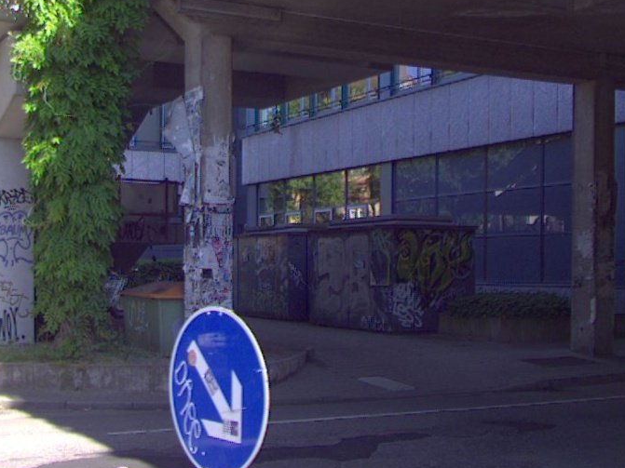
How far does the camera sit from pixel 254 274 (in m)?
22.5

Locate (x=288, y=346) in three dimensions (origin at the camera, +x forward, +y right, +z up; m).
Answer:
(13.76, -0.39, -1.63)

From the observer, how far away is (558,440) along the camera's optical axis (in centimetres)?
853

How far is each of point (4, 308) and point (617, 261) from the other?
40.3 feet

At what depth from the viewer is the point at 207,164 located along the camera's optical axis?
12.4 m

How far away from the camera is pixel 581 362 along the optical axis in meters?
15.0

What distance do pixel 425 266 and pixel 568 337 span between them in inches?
121

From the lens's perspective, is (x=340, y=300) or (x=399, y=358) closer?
(x=399, y=358)

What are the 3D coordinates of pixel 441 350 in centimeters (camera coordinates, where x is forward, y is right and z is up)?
(1540, 206, -185)

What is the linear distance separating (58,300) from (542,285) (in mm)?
12467

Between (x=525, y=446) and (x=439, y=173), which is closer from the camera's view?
(x=525, y=446)

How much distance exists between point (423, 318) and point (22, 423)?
35.5ft

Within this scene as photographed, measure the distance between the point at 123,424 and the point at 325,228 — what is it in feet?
37.2

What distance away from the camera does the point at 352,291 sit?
19.0 m

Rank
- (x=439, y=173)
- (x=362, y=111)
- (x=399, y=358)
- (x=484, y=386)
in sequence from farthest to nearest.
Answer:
(x=362, y=111) > (x=439, y=173) > (x=399, y=358) > (x=484, y=386)

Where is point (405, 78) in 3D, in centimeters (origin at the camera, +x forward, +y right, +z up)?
(2574, 246, 407)

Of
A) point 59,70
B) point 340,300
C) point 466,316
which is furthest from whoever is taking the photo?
point 340,300

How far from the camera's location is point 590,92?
16433 millimetres

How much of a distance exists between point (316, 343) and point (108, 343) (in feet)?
14.0

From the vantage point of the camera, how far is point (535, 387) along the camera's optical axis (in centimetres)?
1285

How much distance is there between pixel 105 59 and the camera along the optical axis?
1188cm

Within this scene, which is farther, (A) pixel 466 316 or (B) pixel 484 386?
(A) pixel 466 316

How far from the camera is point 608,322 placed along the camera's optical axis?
18925mm
